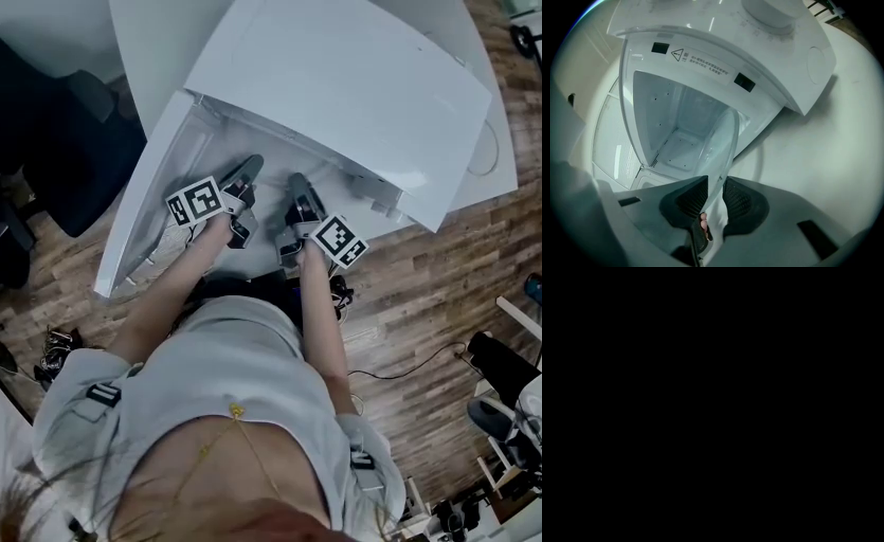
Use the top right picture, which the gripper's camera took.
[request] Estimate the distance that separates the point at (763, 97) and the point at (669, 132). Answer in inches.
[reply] Roughly 15.6 in
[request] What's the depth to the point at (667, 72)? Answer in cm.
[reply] Roughly 6.7 cm
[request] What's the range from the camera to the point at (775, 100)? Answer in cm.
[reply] Roughly 8.6 cm
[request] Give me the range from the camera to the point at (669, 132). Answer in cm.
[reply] Roughly 35.5 cm
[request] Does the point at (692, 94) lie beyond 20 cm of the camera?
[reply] Yes
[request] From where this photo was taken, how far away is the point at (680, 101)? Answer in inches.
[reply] Roughly 12.5 in
